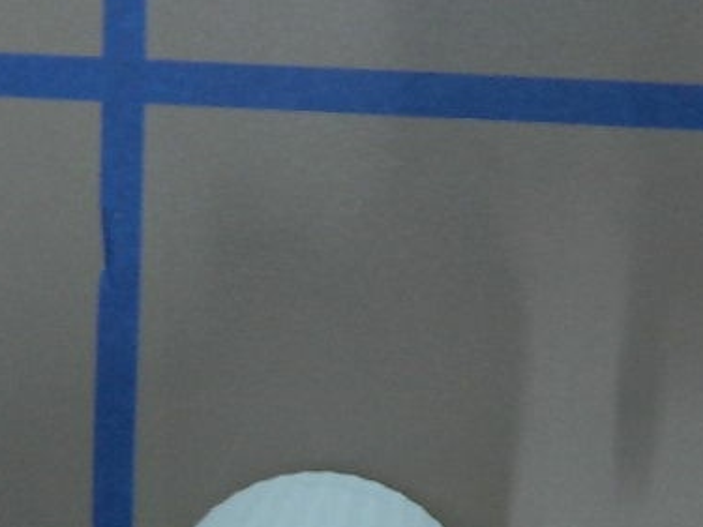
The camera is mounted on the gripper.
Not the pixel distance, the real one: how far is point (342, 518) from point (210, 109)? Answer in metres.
roughly 0.095 metres
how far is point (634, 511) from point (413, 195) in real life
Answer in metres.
roughly 0.089 metres
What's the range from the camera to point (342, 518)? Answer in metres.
roughly 0.175 metres
